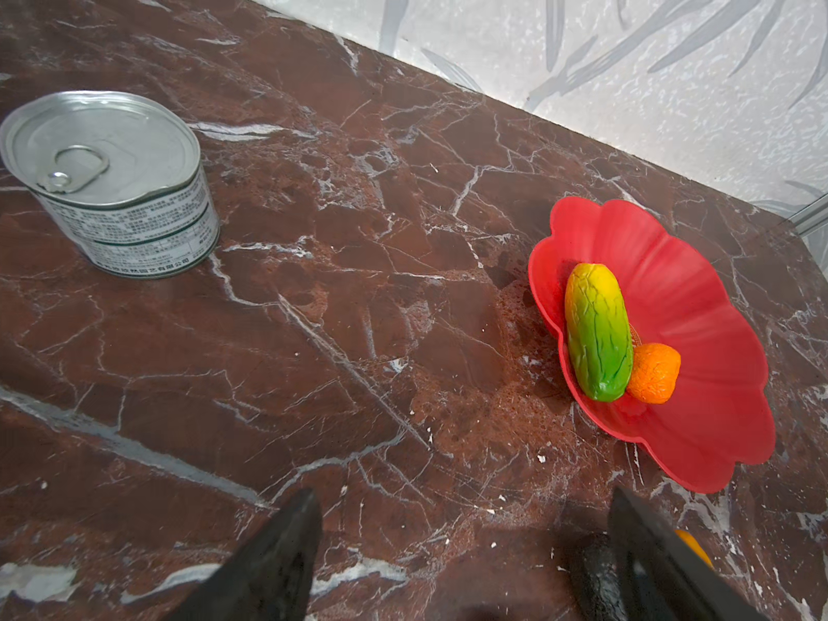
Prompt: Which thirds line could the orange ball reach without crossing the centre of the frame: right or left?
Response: Right.

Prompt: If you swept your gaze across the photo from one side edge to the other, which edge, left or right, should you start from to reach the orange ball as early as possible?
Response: Right.

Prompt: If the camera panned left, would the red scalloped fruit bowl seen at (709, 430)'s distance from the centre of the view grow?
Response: Yes.

